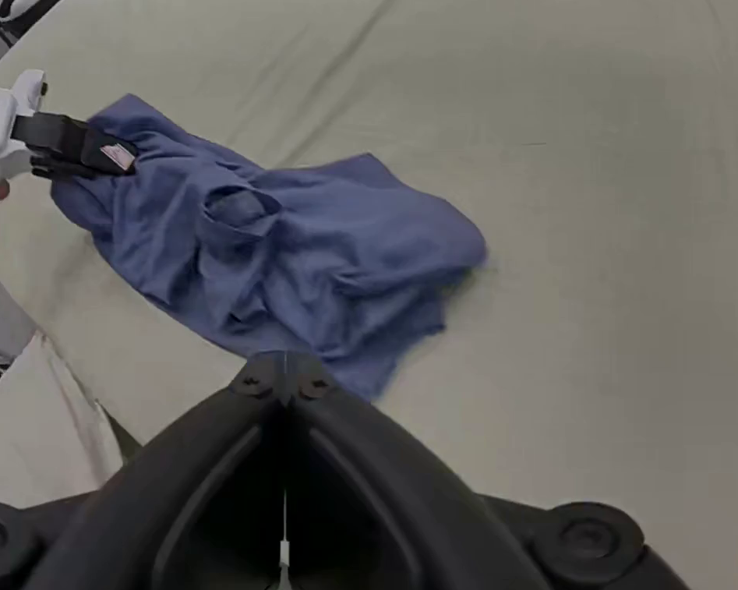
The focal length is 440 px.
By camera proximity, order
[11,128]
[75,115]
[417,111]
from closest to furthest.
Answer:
[11,128], [417,111], [75,115]

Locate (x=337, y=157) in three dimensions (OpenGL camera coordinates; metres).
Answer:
(-0.028, 0.128, -0.400)

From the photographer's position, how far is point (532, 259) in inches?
12.90

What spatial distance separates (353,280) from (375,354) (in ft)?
0.18

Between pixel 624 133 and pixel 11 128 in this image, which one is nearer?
pixel 11 128

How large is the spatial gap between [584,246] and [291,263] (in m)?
0.23

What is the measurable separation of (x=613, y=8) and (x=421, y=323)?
41.7 cm

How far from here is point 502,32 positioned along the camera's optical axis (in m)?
0.41

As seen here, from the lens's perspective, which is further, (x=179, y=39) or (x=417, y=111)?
(x=179, y=39)

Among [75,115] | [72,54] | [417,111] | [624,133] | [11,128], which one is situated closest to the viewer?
[11,128]

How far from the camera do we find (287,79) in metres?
0.46

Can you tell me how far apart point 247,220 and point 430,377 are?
0.18 meters

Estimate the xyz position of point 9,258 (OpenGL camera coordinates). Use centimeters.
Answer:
(-47.0, 2.0, -45.9)

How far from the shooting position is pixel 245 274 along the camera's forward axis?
0.34m

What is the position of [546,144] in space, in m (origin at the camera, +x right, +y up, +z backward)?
(0.160, 0.121, -0.358)

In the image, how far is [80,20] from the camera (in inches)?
27.65

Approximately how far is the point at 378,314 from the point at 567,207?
172 millimetres

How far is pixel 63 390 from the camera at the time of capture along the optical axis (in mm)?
368

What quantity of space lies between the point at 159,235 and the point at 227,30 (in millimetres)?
362

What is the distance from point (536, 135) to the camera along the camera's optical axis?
0.36m

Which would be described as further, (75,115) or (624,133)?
(75,115)

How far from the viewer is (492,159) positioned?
14.32 inches

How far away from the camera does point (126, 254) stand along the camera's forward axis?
387 mm
